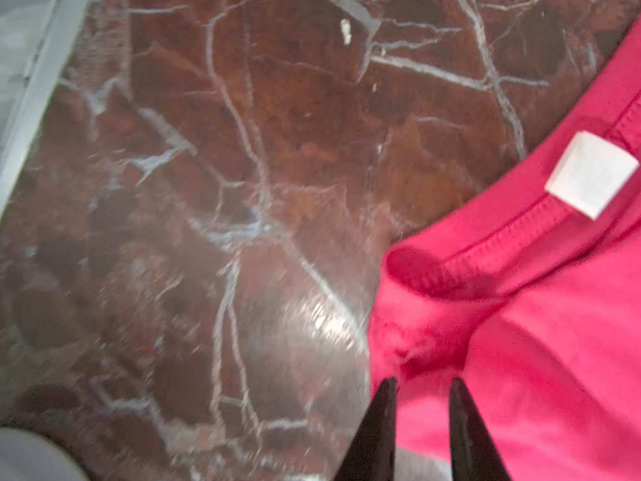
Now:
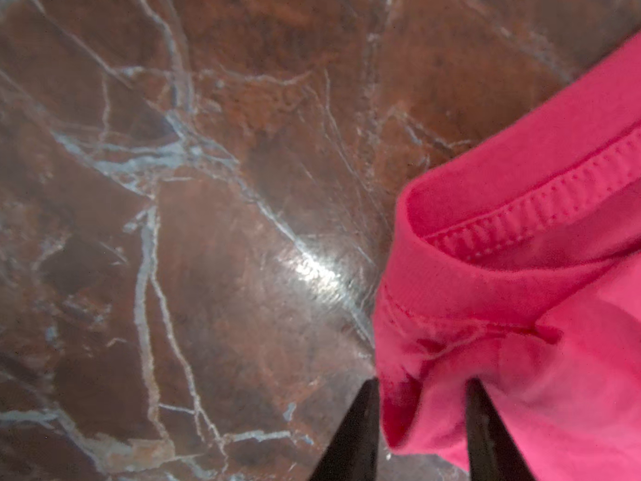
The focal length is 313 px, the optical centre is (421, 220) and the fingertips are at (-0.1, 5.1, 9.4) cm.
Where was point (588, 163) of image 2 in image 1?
[493, 237]
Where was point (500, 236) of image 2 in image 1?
[445, 280]
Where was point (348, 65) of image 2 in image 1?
[356, 182]
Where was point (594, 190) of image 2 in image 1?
[499, 253]
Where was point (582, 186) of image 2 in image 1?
[491, 251]
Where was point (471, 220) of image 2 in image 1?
[428, 270]
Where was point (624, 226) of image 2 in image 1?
[520, 279]
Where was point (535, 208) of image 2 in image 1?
[465, 263]
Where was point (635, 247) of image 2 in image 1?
[523, 287]
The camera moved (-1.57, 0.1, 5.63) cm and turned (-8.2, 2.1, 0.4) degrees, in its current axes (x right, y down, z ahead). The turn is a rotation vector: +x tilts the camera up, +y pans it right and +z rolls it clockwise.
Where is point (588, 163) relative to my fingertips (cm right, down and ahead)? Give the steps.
In image 1: (493, 237)
Lens distortion: small
Without the rotation = (493, 237) rotated by (8.2, -2.1, -0.4) degrees = (481, 192)
Disparity in x = 481 − 588 = -107 px
Pixels from centre = 481 − 421 = 60 px
Depth = (focal length × move right − pixels from centre × move ahead) / disparity = (313 × (-1.57) − 60 × 5.63) / (-107) = (-491.41 − 337.8) / (-107) = -829.21 / (-107) = 7.7 cm
Right of the camera = (x − centre x) × depth / focal length = (588 − 421) × 7.7 / 313 = 4.1 cm
Down from the camera = (y − centre y) × depth / focal length = (163 − 220) × 7.7 / 313 = -1.4 cm
Offset = (right, down, depth) − fingertips = (4.1, -1.4, 7.7) − (-0.1, 5.1, 9.4) = (4.2, -6.5, -1.7) cm
Would the fingertips close on that exact spot? no
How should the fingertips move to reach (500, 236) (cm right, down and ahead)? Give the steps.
In image 1: (445, 280)
Lens distortion: small
Without the rotation = (445, 280) rotated by (8.2, -2.1, -0.4) degrees = (433, 234)
Disparity in x = 433 − 500 = -67 px
Pixels from centre = 433 − 421 = 12 px
Depth = (focal length × move right − pixels from centre × move ahead) / disparity = (313 × (-1.57) − 12 × 5.63) / (-67) = (-491.41 − 67.56) / (-67) = -558.97 / (-67) = 8.3 cm
Right of the camera = (x − centre x) × depth / focal length = (500 − 421) × 8.3 / 313 = 2.1 cm
Down from the camera = (y − centre y) × depth / focal length = (236 − 220) × 8.3 / 313 = 0.4 cm
Offset = (right, down, depth) − fingertips = (2.1, 0.4, 8.3) − (-0.1, 5.1, 9.4) = (2.2, -4.7, -1.1) cm
Would the fingertips close on that exact spot? no
